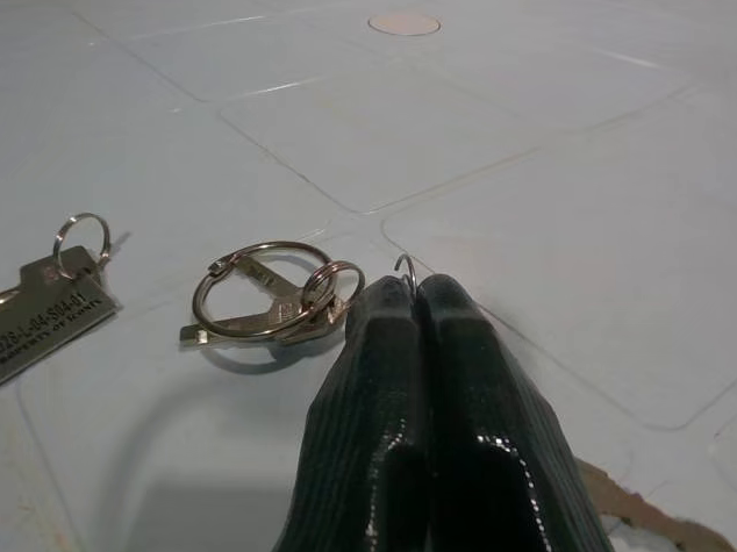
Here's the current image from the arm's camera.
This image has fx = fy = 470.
Query: The surface at (x=430, y=136) vs the surface at (x=134, y=538): is the first one farther from the camera?
Result: yes
Query: Tell me if the surface at (x=491, y=57) is nearer to the camera than 10 cm.
Result: no
Query: What distance separates the surface at (x=65, y=295) from the camera in centimetres? Tell me briefly.
Result: 12.3 cm or so.
Query: Which is at less depth: the surface at (x=321, y=64) or the surface at (x=433, y=257)? Tell me briefly.
Result: It's the surface at (x=433, y=257).
Query: Determine whether the surface at (x=97, y=447) is located at a distance greater than 5 cm from the camera.
Result: yes
Query: Distance of the surface at (x=433, y=257) relative to the surface at (x=134, y=538) in centimetres? Tell me briefly.
Result: Around 9.8 cm, point to point.
Query: The surface at (x=65, y=295) to the surface at (x=491, y=57), how far in centimetres? Tell me briefly.
Result: 23.3 cm or so.
